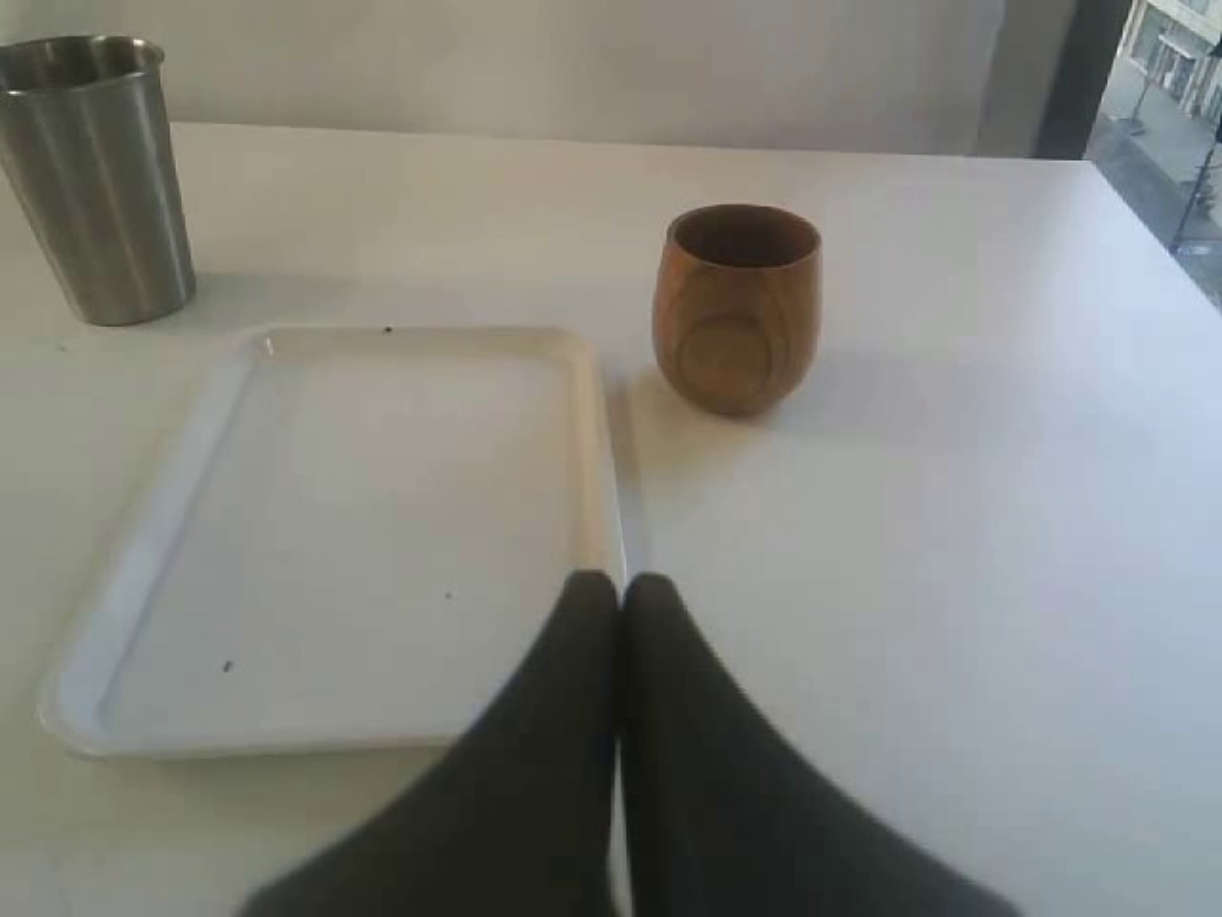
### Could a parallel gripper set to 20 centimeters close around the wooden cup?
yep

### From the camera, how far is the white tray? (Unit: cm) Tell me briefly.
In this image, the depth of the white tray is roughly 38.7 centimeters.

### Looking at this photo, what's the depth of the wooden cup? (Unit: cm) Tell me briefly.
The distance between the lens and the wooden cup is 41.1 centimeters.

